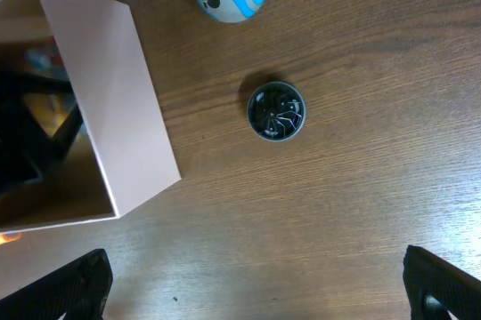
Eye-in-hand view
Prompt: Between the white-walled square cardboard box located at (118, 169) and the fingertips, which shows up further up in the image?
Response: the white-walled square cardboard box located at (118, 169)

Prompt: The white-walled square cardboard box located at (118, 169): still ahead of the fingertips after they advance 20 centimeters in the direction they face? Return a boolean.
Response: false

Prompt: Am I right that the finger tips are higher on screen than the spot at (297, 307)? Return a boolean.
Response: true

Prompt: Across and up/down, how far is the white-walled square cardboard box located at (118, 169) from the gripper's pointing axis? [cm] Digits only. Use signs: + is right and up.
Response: (-11, -4)

